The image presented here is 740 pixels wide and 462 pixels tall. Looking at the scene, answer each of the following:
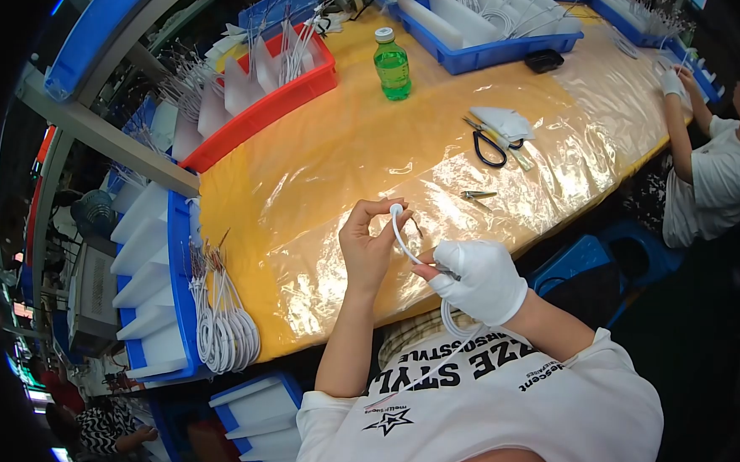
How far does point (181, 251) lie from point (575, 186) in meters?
0.764

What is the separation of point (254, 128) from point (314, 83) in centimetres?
17.0

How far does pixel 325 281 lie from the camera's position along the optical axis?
1.345ft

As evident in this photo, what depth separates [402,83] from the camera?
1.391ft

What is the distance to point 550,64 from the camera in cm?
40.2

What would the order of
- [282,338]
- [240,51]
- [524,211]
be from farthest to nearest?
[240,51] > [282,338] > [524,211]

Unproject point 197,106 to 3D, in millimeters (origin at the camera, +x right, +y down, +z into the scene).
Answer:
(-456, -322, 510)

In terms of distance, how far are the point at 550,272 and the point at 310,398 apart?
2.075 feet

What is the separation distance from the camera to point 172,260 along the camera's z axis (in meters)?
0.415

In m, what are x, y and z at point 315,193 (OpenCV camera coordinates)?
(-0.097, -0.066, 0.449)

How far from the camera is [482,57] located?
40.5 cm

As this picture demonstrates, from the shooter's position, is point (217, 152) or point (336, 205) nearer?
point (336, 205)

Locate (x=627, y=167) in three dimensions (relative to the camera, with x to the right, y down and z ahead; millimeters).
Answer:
(518, -134, 317)

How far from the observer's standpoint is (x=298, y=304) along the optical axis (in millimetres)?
408

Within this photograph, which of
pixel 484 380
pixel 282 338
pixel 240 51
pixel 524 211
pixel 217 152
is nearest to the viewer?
pixel 484 380

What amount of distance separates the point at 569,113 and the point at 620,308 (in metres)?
0.576

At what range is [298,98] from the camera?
500 mm

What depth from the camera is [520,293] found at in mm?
224

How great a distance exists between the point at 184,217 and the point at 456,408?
2.090 feet

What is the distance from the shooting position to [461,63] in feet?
1.394

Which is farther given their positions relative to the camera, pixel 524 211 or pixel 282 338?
pixel 282 338

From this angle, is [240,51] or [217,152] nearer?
[217,152]

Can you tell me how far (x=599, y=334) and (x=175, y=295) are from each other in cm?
70.7
